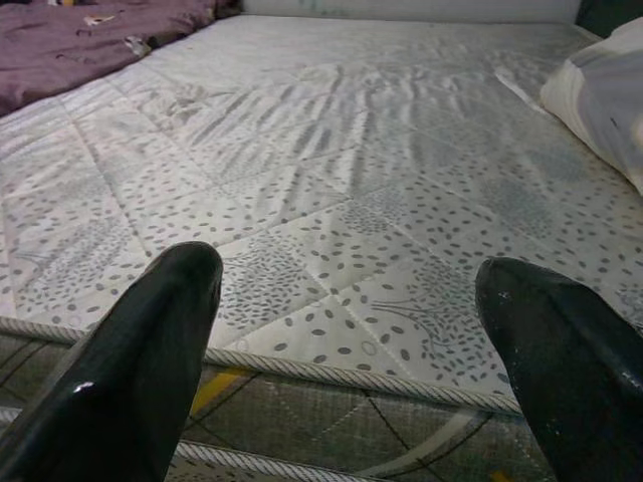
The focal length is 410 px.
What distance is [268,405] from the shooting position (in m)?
0.261

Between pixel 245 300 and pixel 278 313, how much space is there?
0.095 ft

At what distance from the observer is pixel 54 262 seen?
34.4 cm

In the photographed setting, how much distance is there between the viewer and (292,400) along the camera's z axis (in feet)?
0.849

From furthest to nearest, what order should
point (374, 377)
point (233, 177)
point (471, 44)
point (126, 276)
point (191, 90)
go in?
point (471, 44)
point (191, 90)
point (233, 177)
point (126, 276)
point (374, 377)

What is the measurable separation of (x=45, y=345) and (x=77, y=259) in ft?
0.284

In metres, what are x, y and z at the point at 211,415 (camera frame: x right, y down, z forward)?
(-0.074, 0.114, 0.268)

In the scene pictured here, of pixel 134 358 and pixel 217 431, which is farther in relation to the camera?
pixel 217 431

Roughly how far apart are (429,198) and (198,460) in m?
0.311

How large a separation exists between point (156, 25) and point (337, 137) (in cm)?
75.9

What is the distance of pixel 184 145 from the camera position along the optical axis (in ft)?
1.745

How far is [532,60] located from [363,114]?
0.538 meters

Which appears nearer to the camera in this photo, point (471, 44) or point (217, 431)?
point (217, 431)

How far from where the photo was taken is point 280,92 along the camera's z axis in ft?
2.302

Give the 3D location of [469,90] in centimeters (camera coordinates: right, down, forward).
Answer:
(25.9, -26.9, 72.9)

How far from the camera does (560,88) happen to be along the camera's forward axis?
593 millimetres

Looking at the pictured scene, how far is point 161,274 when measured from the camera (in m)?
0.079

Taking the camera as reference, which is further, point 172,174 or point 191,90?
point 191,90

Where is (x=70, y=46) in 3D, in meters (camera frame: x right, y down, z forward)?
(-0.536, -0.413, 0.865)

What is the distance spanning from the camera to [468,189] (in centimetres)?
44.3

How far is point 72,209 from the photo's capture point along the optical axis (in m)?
0.408

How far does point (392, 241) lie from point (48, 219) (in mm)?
329

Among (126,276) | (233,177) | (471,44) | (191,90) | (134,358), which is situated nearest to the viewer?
(134,358)
